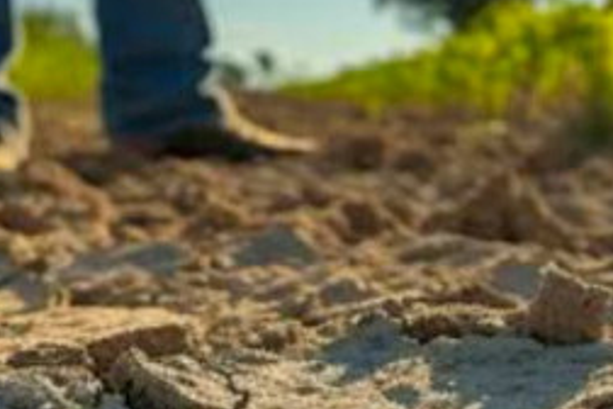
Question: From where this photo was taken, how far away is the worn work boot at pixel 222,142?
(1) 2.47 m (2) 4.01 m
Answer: 1

